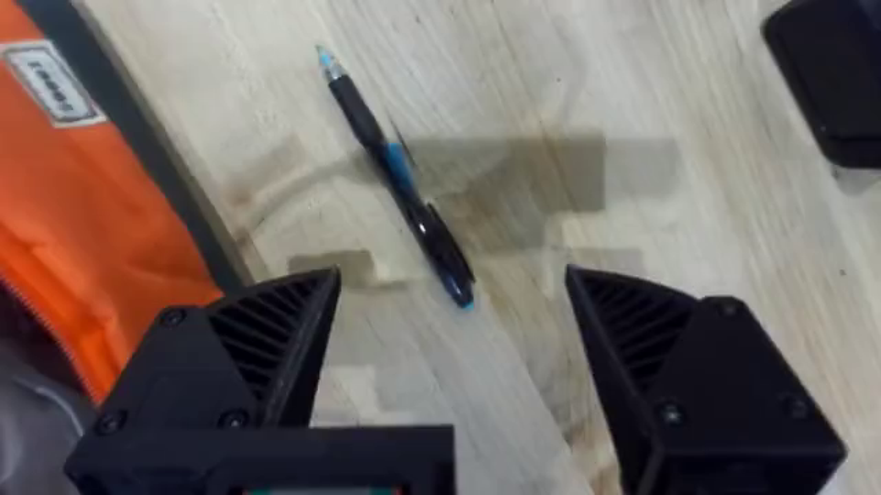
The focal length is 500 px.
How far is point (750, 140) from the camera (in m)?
0.26
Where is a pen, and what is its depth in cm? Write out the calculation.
Location: (390, 156)
Edge pixels: (325, 48), (473, 298)
Apparent span = sqrt((473 - 325)^2 + (298 - 48)^2) = 291 px
True span ≈ 14.2 cm
Depth = focal length * true span / apparent span = 500 * 14.2 / 291 = 24.4 cm
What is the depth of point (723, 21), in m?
0.25
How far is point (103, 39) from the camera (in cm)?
23.4
